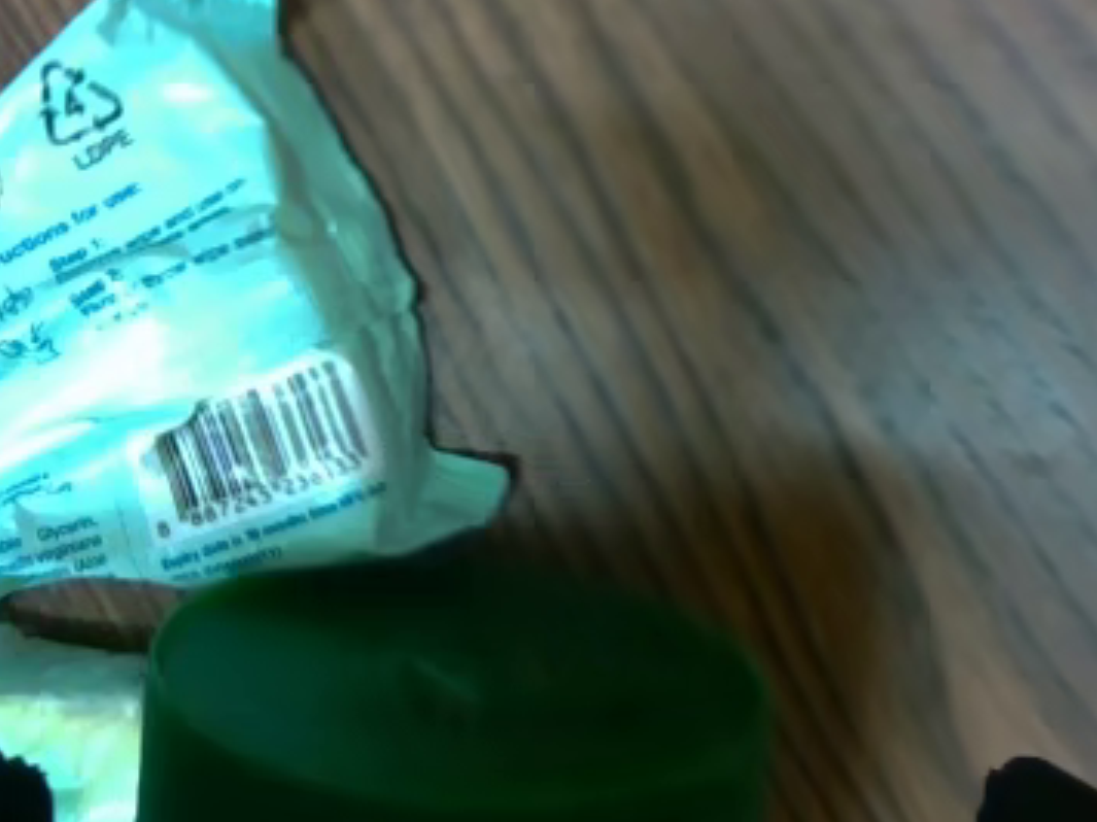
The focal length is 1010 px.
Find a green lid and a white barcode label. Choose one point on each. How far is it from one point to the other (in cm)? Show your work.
Green lid: pixel (455, 737), depth ~ 9.8 cm
White barcode label: pixel (270, 446), depth ~ 11.9 cm
Gap across the image ~ 3.7 cm
Depth gap = 11.9 - 9.8 = 2.1 cm
Total distance = sqrt(gap across the image**2 + depth gap**2) = sqrt(3.7**2 + 2.1**2) = 4.3 cm
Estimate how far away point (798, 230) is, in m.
0.131
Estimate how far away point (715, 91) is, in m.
0.130
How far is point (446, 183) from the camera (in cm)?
13.7
